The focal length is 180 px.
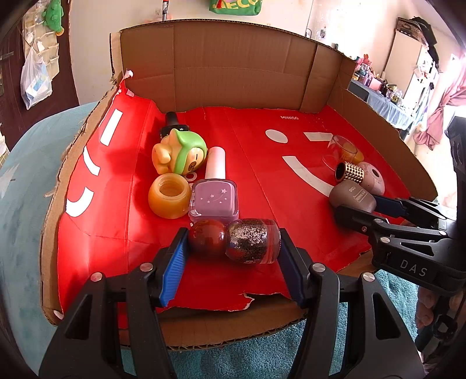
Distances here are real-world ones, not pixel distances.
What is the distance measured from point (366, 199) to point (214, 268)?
5.98 inches

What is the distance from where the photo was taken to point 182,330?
6.7cm

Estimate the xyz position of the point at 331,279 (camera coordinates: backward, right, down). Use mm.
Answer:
(-63, 44, 41)

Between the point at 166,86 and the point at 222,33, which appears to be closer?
the point at 222,33

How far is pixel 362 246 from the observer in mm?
129

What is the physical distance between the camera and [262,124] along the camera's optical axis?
240 millimetres

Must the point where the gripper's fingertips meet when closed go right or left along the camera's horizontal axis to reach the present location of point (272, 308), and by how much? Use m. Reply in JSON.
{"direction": "right", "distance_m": 0.022}

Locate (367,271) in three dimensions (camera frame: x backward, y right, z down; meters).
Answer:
(-0.084, 0.091, 0.057)

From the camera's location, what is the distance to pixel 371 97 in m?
0.758

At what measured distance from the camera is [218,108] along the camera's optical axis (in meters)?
0.248

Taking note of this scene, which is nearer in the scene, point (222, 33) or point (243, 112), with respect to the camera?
point (222, 33)

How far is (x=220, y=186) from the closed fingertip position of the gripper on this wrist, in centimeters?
3.6

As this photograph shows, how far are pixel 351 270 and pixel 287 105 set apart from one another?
10.61 inches

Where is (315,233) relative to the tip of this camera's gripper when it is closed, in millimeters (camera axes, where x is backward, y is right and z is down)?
(-7, 72, 6)

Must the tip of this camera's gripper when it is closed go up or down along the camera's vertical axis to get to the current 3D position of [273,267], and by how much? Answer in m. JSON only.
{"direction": "down", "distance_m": 0.022}

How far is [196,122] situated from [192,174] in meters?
0.096

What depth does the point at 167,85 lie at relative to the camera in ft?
0.672

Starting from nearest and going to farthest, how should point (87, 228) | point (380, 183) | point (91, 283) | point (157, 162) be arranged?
point (91, 283)
point (87, 228)
point (157, 162)
point (380, 183)

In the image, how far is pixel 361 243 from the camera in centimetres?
13.2

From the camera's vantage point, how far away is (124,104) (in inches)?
6.69

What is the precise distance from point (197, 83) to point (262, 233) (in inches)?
8.42

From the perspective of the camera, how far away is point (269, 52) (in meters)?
0.198

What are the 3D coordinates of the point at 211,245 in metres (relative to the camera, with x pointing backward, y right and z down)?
(-0.098, -0.011, 0.033)

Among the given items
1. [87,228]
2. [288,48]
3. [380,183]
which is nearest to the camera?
[87,228]

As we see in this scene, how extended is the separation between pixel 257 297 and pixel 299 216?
3.18 inches

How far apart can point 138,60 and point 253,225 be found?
231mm

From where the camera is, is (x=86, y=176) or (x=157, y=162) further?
(x=157, y=162)
